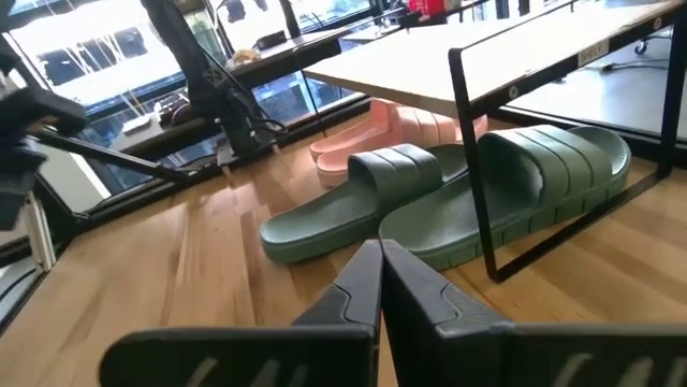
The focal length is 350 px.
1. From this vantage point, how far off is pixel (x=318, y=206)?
It's roughly 15.7 in from the lens.
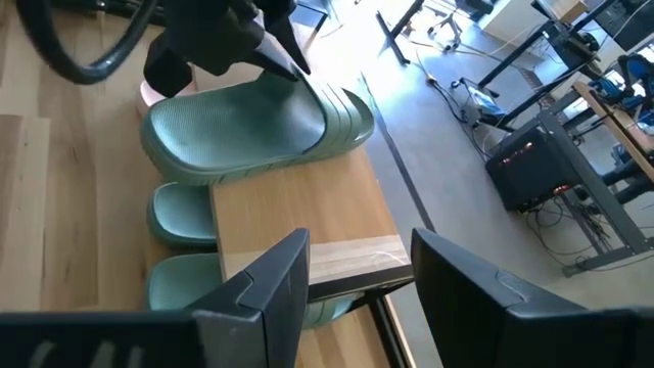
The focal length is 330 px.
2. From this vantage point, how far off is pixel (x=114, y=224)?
It's roughly 14.4 in from the lens.
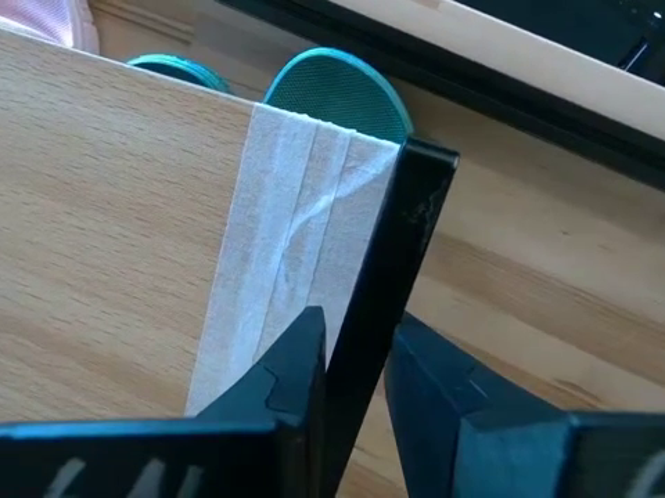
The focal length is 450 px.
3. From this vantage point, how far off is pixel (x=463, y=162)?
It's roughly 10.0 in from the lens.
